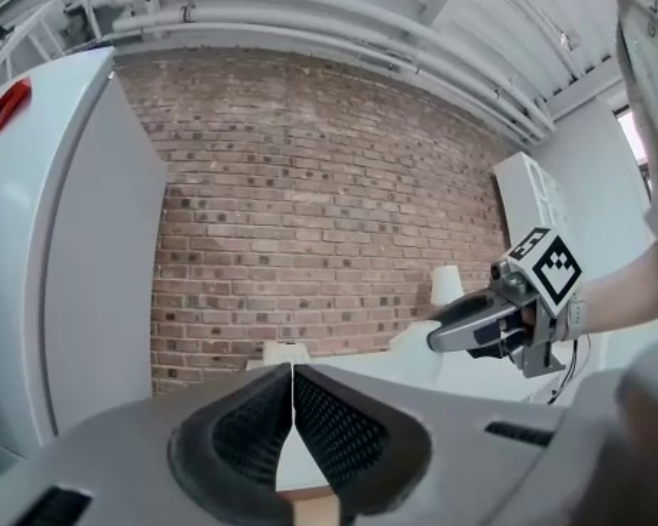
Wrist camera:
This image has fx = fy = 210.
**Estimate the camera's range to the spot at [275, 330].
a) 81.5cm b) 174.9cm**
a) 81.5cm

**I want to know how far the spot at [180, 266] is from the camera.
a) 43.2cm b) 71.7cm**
b) 71.7cm

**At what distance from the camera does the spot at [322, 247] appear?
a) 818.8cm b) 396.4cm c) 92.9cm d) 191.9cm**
c) 92.9cm

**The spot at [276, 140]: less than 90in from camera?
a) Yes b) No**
a) Yes

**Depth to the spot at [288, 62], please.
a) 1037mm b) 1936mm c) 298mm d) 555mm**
a) 1037mm

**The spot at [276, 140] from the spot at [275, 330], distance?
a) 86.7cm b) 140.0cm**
a) 86.7cm

